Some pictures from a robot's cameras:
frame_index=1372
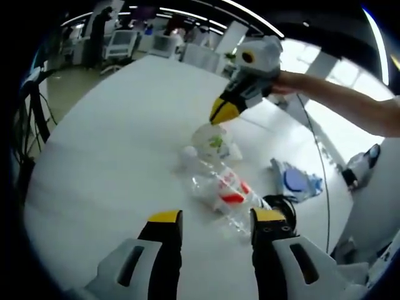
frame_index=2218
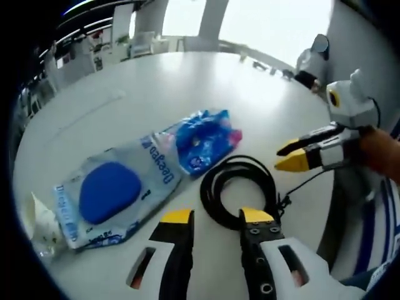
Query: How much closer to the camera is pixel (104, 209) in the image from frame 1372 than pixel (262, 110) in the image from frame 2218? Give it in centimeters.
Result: 24.1
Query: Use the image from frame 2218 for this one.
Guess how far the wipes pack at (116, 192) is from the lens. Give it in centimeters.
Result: 13.3
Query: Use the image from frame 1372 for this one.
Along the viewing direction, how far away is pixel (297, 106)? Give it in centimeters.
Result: 132.8
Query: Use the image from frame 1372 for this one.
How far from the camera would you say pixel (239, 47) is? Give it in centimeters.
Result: 17.4
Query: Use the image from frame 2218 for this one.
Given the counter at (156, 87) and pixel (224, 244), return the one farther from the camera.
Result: counter at (156, 87)
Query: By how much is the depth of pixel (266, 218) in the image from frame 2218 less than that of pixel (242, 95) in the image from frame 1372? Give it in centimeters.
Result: 12.0
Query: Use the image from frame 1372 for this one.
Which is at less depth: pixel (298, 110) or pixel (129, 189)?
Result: pixel (129, 189)
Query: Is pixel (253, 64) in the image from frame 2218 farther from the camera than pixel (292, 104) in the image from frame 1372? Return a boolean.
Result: False
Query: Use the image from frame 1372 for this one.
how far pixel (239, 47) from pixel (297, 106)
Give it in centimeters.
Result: 158.4
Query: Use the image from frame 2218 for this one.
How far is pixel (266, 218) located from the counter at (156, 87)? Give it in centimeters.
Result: 41.3
